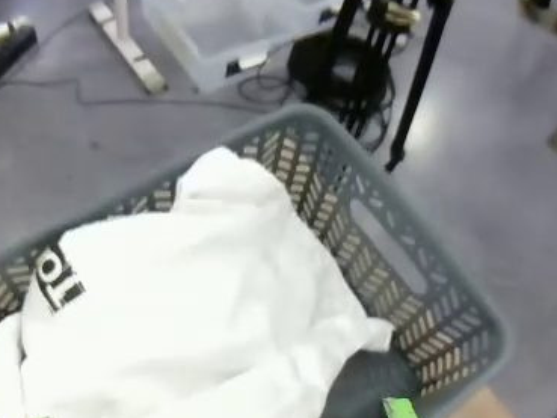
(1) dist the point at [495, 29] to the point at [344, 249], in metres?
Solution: 2.18 meters
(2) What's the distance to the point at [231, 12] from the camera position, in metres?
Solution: 1.98 meters
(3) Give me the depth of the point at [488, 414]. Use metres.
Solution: 0.41 meters
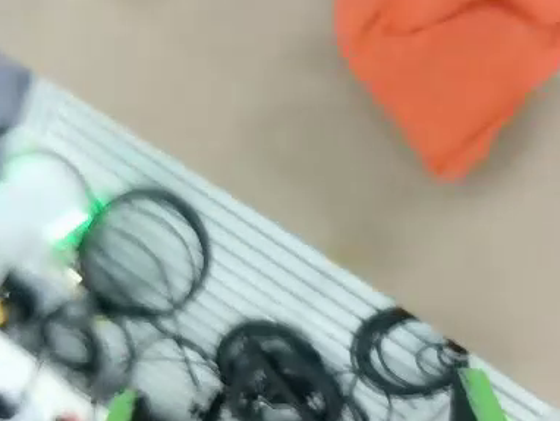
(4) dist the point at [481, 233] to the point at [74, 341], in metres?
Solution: 0.77 meters
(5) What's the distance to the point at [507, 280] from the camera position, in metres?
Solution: 0.55 meters
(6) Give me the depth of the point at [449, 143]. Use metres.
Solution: 0.47 meters
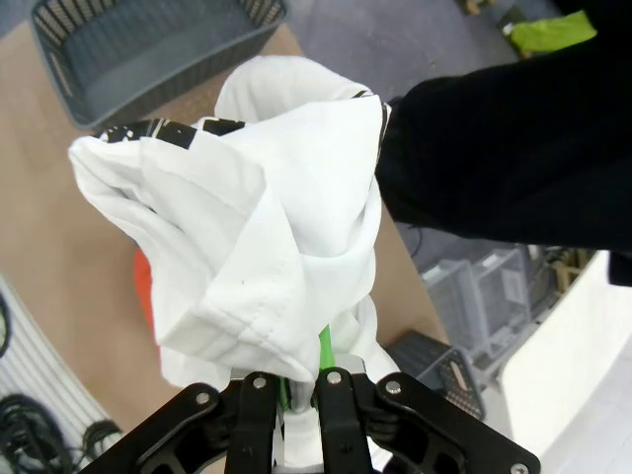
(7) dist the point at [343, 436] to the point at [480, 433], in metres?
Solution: 0.04 meters
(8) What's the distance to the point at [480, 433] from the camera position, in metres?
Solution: 0.08 meters
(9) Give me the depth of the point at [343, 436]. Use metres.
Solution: 0.08 meters
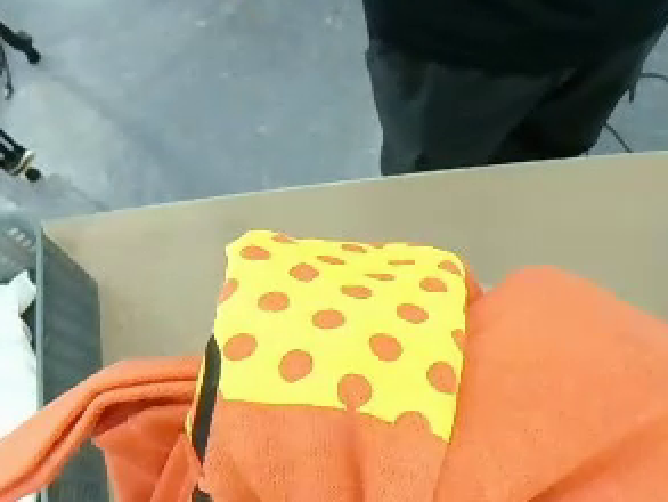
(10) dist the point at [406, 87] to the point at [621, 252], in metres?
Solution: 0.30 meters
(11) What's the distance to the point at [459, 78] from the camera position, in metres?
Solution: 0.78 meters
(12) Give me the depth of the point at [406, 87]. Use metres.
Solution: 0.83 meters
